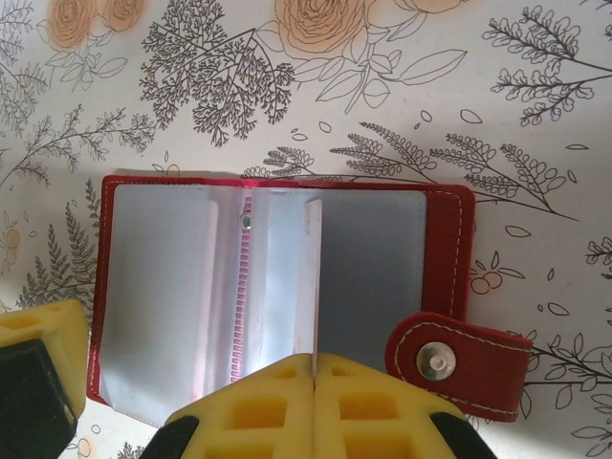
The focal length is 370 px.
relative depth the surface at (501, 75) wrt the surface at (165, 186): -1.6 inches
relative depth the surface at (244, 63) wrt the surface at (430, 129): 1.2 inches
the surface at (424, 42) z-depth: 4.7 inches
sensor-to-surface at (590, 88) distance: 3.9 inches
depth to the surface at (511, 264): 4.2 inches
